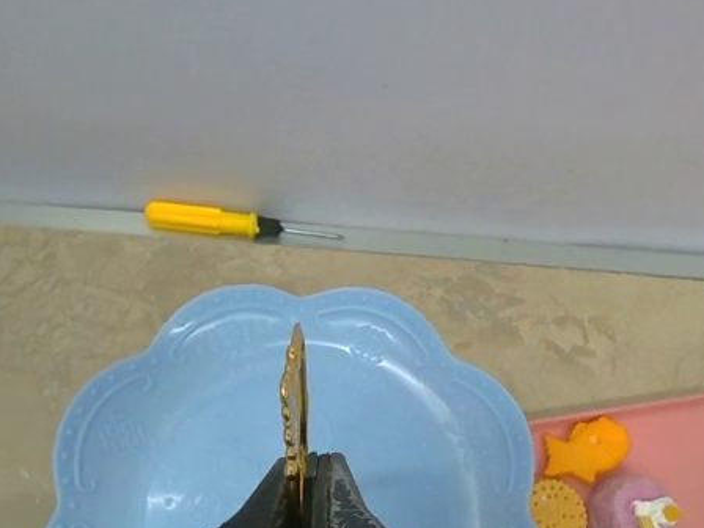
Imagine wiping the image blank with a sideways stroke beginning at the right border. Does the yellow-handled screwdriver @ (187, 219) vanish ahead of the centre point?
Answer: no
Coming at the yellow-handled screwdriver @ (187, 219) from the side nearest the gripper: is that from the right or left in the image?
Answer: right
